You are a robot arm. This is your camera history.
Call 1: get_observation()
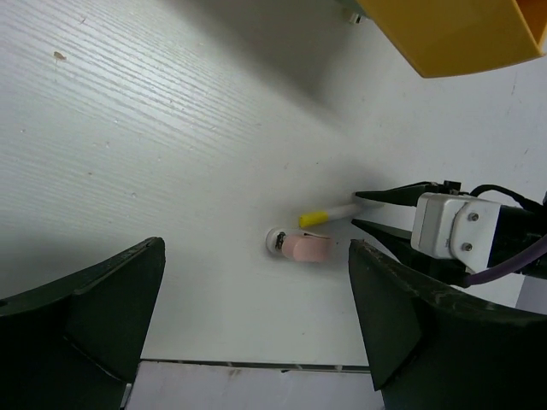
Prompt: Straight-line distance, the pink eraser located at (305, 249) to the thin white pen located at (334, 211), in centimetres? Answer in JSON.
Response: {"result_cm": 7.7}

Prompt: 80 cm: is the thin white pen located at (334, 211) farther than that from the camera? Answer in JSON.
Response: {"result": false}

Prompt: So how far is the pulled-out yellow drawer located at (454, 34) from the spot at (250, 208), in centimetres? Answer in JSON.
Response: {"result_cm": 20.4}

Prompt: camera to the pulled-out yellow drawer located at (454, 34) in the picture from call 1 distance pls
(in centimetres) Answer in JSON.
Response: {"result_cm": 21.0}

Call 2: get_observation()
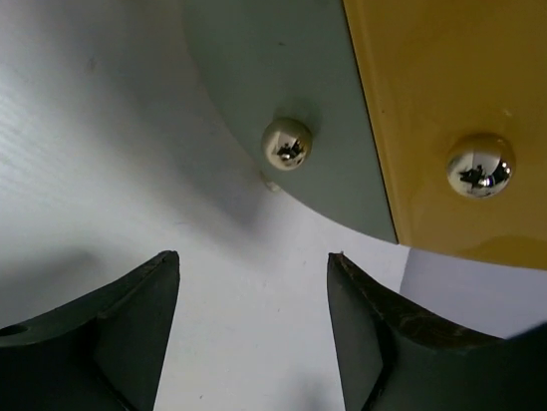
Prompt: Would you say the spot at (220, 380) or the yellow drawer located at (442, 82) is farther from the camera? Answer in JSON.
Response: {"result": "spot at (220, 380)"}

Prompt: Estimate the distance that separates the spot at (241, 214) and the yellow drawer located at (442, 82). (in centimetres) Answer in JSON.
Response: {"result_cm": 16.3}

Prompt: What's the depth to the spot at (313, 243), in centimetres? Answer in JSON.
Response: {"result_cm": 37.9}

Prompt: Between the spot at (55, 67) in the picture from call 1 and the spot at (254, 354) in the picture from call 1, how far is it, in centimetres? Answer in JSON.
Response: {"result_cm": 30.6}

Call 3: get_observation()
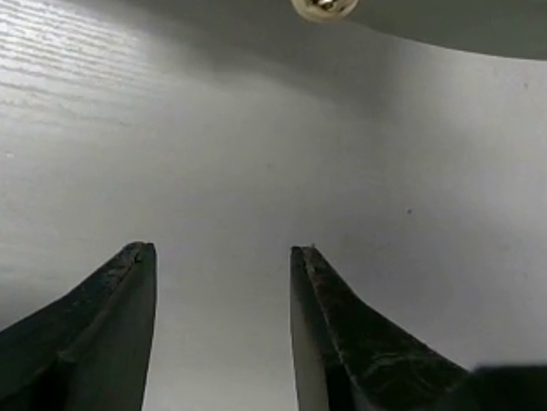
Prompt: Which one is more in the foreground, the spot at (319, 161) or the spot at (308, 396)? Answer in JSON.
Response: {"result": "spot at (308, 396)"}

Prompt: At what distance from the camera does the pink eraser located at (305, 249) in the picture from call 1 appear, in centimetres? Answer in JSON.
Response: {"result_cm": 31.1}

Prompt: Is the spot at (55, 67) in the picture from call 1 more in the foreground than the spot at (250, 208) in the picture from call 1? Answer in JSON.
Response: {"result": true}

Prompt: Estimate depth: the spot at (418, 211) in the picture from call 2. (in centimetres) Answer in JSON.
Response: {"result_cm": 19.7}

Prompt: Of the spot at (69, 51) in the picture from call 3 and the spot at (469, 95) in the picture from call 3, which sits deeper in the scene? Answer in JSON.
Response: {"result": "spot at (469, 95) in the picture from call 3"}

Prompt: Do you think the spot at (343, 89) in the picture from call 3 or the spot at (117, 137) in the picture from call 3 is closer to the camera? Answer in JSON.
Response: {"result": "spot at (117, 137) in the picture from call 3"}

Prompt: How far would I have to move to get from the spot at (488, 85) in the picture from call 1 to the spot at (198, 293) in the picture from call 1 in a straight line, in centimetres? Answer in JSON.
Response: {"result_cm": 50.3}

